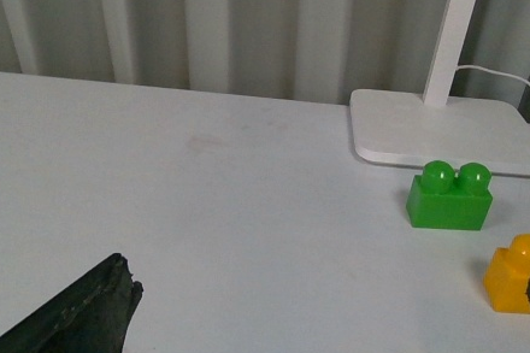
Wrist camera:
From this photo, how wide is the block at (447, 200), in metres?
I'd estimate 0.072 metres.
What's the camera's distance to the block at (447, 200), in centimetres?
The depth is 43.3 centimetres.
